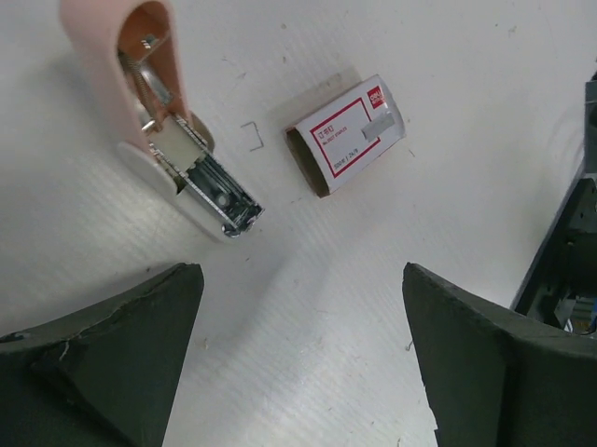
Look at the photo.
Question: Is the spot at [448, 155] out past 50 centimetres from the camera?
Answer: no

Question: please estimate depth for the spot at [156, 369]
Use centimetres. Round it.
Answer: Roughly 11 centimetres.

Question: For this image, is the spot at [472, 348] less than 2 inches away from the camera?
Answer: no

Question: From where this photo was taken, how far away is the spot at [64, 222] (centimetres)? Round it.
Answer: I'd say 13 centimetres.

